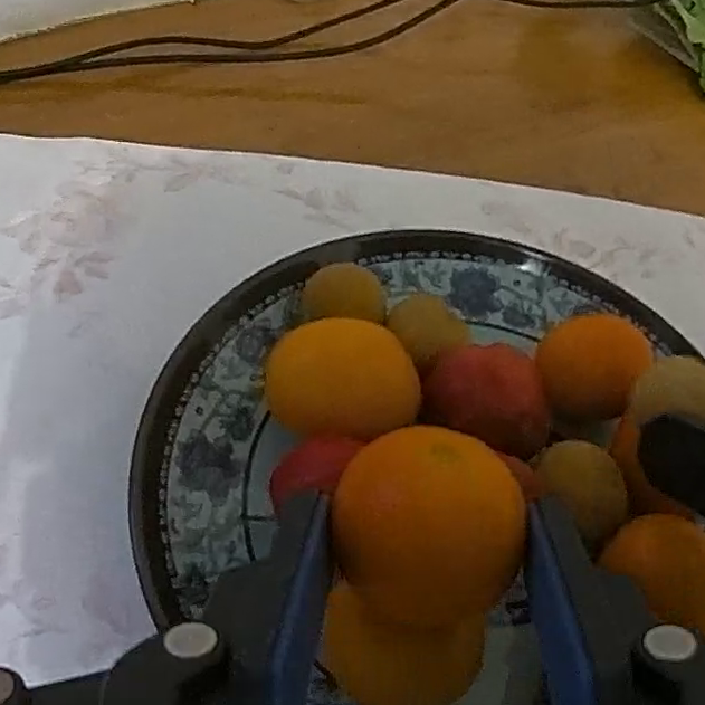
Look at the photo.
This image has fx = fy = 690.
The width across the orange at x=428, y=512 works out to 3.2 centimeters.
